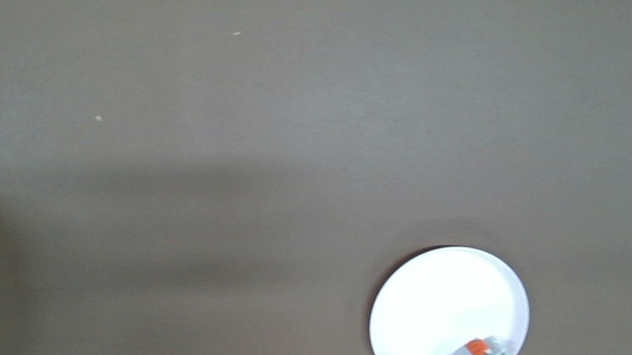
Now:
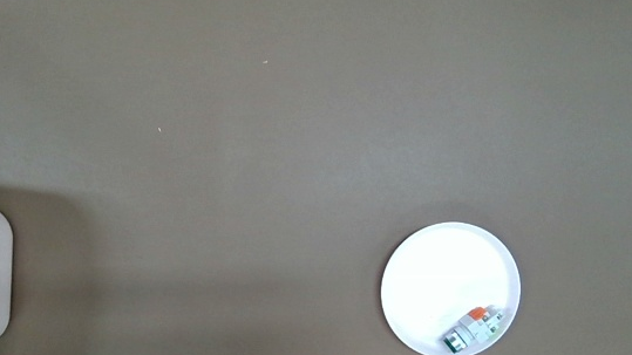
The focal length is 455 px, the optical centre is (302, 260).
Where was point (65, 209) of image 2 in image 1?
out of view
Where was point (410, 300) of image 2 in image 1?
[403, 331]
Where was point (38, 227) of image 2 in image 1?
out of view
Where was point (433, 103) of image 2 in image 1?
[447, 98]
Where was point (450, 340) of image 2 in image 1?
out of view
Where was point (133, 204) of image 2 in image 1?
[68, 212]
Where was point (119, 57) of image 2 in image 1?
[36, 16]
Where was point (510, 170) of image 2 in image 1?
[531, 184]
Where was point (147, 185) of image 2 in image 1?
[84, 189]
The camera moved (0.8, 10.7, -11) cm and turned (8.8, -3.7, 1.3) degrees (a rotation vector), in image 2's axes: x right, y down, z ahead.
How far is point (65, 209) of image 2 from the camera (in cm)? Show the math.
In image 1: out of view, so can't triangulate
Estimated depth ~ 62.1 cm
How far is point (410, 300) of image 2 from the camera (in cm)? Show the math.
In image 1: (403, 331)
Lens distortion: small
Corrected for the turn = (403, 331) rotated by (-8.8, 3.7, -1.3) degrees = (441, 404)
Disparity in y = 404 - 300 = 104 px
Pixels from centre = 404 - 260 = 144 px
Depth = (focal length * move down - pixels from centre * move ahead) / disparity = (455 * 10.7 - 144 * (-11)) / 104 = (4868.5 - (-1584)) / 104 = 6452.5 / 104 = 62.0 cm
